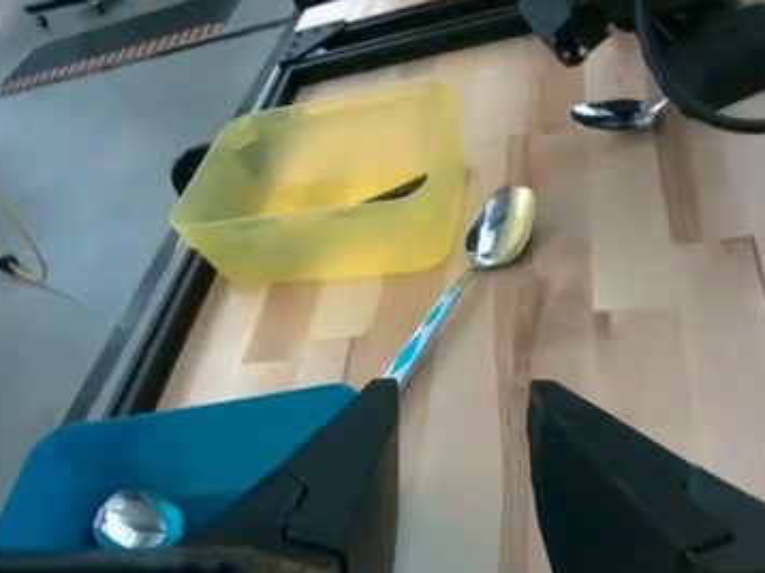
Operator: In the left-right direction, how far is the light-blue handle near (411, 353) from the fingers? Give it in cm. Digits only. Positive means left.
Robot: +0.6
Operator: Align with the blue-handled spoon near (503, 227): left or right?
Robot: right
Operator: Would you say the yellow bin near (274, 217) is left or right of the gripper?
Robot: left
Operator: Along the line the hand is pointing, how far ahead of the fingertips does the blue bin near (193, 454) lie? Give it in cm. Digits only.
Robot: 20.9
Operator: Identify whether the end effector should move up or down in the wrist image to point at the blue bin near (193, 454).
Robot: down
Operator: What direction, left or right, puts the gripper in line with the blue bin near (193, 454)?
Robot: left
Operator: Would the gripper still be short of the yellow bin near (274, 217) after advancing 19 centimeters in the direction it points?
Robot: yes
Operator: Approach-axis distance from fingertips to the blue-handled spoon near (503, 227), please. Give it in cm. Digits only.
Robot: 31.1
